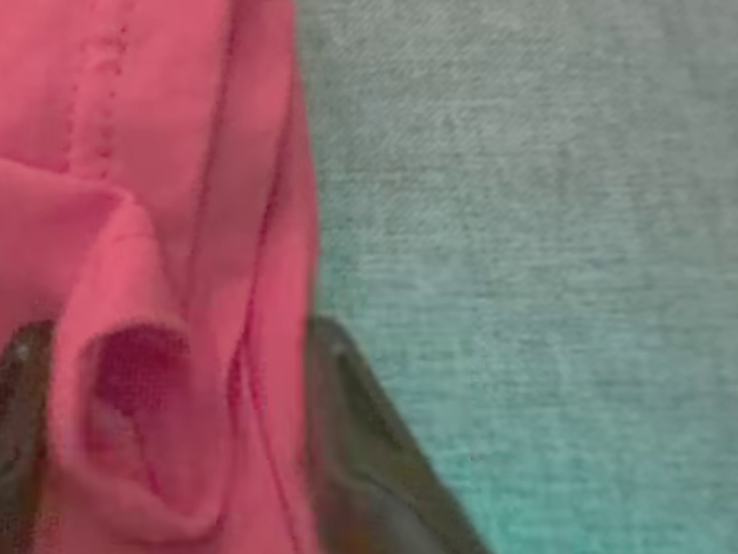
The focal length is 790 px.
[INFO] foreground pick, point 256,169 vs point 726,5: point 256,169
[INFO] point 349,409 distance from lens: 8.9 centimeters
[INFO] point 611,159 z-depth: 11.7 centimeters
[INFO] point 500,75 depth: 11.8 centimeters
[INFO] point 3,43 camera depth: 9.4 centimeters
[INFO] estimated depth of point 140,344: 9.3 centimeters
